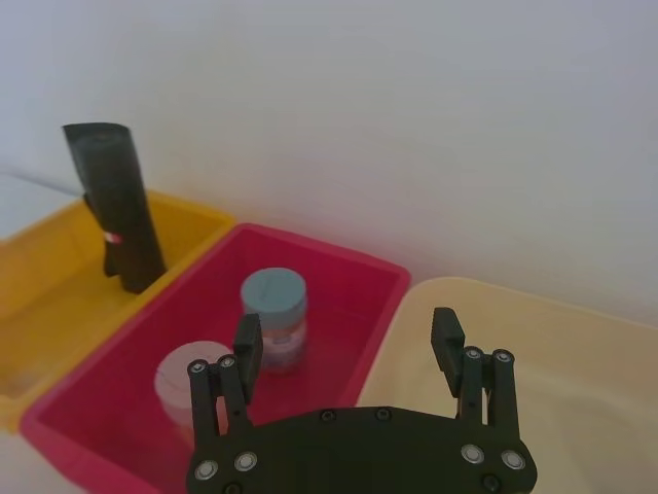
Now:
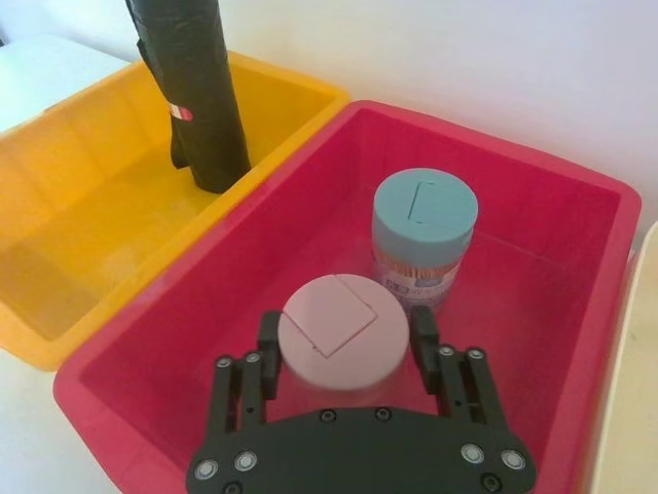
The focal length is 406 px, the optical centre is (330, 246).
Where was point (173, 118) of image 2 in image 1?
[106, 242]
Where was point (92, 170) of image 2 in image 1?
[34, 282]
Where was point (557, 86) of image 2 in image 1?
[364, 211]
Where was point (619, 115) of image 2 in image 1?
[400, 227]
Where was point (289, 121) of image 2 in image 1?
[195, 238]
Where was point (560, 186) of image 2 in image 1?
[368, 272]
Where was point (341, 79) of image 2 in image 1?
[233, 207]
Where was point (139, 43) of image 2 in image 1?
[84, 195]
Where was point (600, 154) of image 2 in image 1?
[399, 250]
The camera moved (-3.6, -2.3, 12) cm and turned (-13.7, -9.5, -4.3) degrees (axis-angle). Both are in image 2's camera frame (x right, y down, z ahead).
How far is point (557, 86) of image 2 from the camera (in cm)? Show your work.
Same point in image 1: (364, 211)
Lens distortion: small
Corrected for the turn = (364, 211) rotated by (13.7, 9.5, 4.3) degrees = (444, 112)
Shift in x = 444 − 557 = -113 px
Pixels from centre = 444 − 330 = 114 px
Depth = (focal length × move right − pixels from centre × move ahead) / shift = (406 × (-3.6) − 114 × 12) / (-113) = (-1461.6 − 1368) / (-113) = -2829.6 / (-113) = 25.0 cm
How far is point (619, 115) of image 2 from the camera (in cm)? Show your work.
Same point in image 1: (400, 227)
Lens distortion: small
Corrected for the turn = (400, 227) rotated by (13.7, 9.5, 4.3) degrees = (482, 132)
Shift in x = 482 − 619 = -137 px
Pixels from centre = 482 − 330 = 152 px
Depth = (focal length × move right − pixels from centre × move ahead) / shift = (406 × (-3.6) − 152 × 12) / (-137) = (-1461.6 − 1824) / (-137) = -3285.6 / (-137) = 24.0 cm
